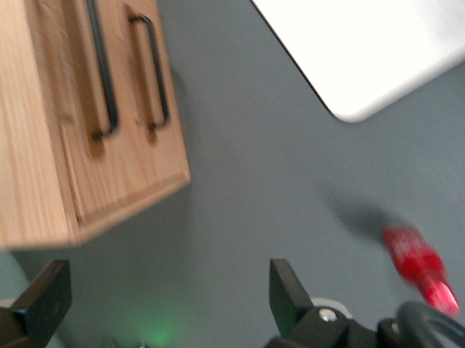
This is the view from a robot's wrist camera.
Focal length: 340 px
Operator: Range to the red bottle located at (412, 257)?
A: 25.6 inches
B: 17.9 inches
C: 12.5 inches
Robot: B
